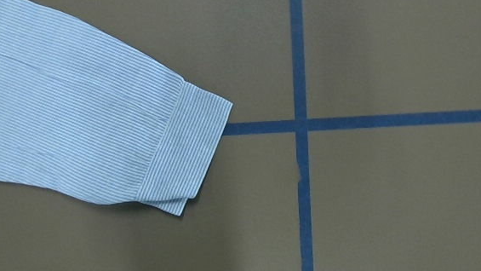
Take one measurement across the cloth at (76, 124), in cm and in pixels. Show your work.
Physical size ~ 13.5 cm
Edge pixels: (54, 189), (108, 35)
Size in pixels = sqrt((108 - 54)**2 + (189 - 35)**2) = 163 px
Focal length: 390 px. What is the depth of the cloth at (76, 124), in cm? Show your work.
Depth = focal length * physical size / size in pixels = 390 * 13.5 / 163 = 32.3 cm
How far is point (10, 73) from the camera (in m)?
0.329
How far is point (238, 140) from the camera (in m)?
0.323
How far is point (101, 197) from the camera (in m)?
0.317
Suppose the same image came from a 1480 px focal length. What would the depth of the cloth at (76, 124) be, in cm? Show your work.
Depth = focal length * physical size / size in pixels = 1480 * 13.5 / 163 = 122.6 cm
